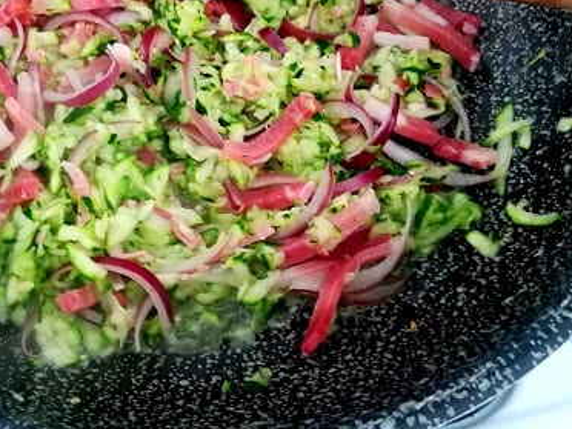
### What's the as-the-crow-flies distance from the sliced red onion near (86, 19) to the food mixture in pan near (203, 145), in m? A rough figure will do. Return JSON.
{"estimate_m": 0.07}

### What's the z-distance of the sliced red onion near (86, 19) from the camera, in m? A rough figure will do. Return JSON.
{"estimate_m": 0.52}

